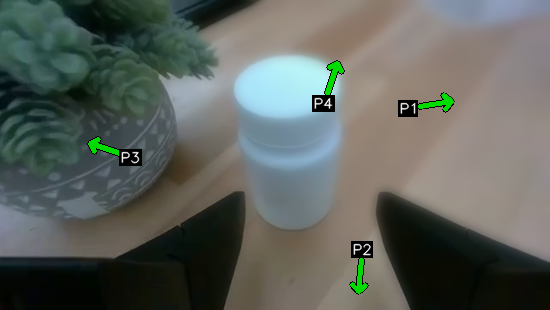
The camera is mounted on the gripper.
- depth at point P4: 230 mm
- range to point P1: 191 mm
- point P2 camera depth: 116 mm
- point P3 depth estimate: 110 mm
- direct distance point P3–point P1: 214 mm
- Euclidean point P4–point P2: 177 mm
